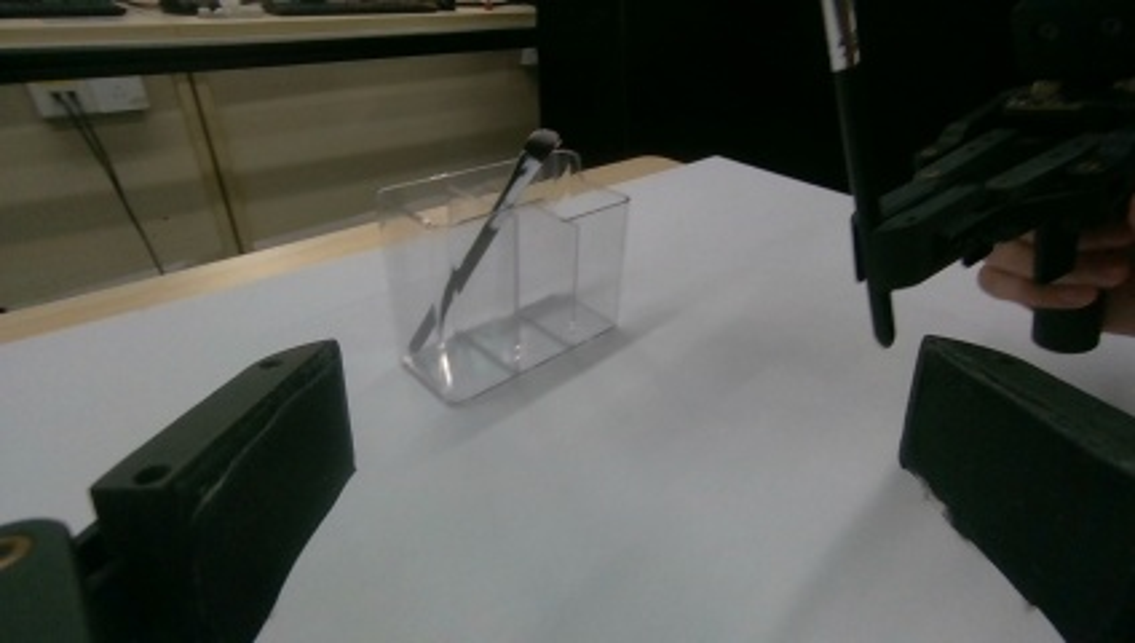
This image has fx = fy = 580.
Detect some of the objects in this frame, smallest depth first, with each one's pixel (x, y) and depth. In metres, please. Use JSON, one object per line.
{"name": "clear plastic organizer", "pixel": [472, 317], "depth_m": 0.279}
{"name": "white power outlet", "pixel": [113, 95], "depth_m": 1.111}

